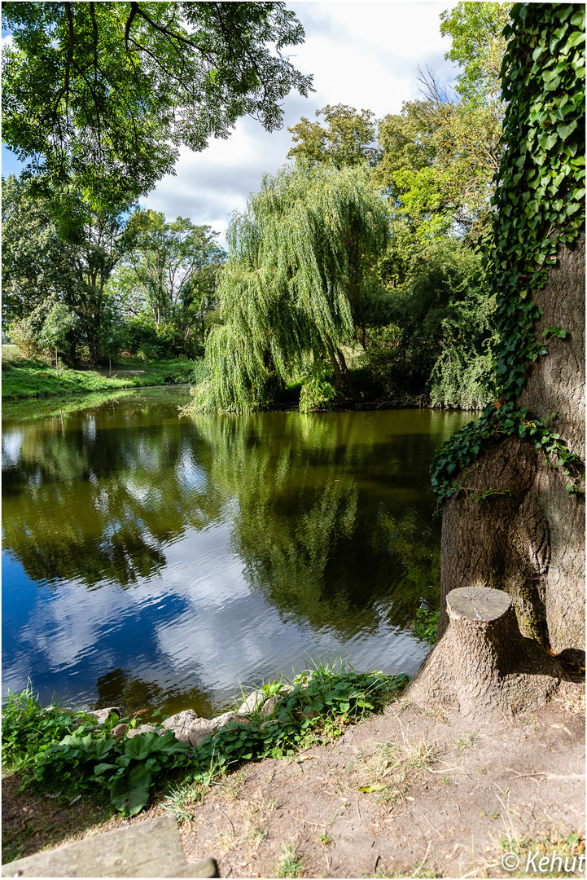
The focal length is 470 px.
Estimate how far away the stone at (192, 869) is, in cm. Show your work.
Edges: (167, 874), (220, 874)
Physical size ~ 19.8 cm
Size in the image = 220 - 167 = 53 px
Depth = focal length * physical size / size in the image = 470 * 19.8 / 53 = 175.6 cm
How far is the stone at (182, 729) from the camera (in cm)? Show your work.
Edges: (191, 709), (191, 745)
Physical size ~ 22.6 cm
Size in the image = 745 - 709 = 36 px
Depth = focal length * physical size / size in the image = 470 * 22.6 / 36 = 295.1 cm
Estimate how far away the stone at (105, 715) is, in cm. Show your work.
Edges: (93, 717), (118, 707)
Physical size ~ 17.6 cm
Size in the image = sqrt((118 - 93)**2 + (717 - 707)**2) = 27 px
Depth = focal length * physical size / size in the image = 470 * 17.6 / 27 = 306.4 cm
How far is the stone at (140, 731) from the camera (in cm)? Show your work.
Edges: (126, 735), (157, 727)
Physical size ~ 19.4 cm
Size in the image = sqrt((157 - 126)**2 + (735 - 727)**2) = 32 px
Depth = focal length * physical size / size in the image = 470 * 19.4 / 32 = 284.9 cm
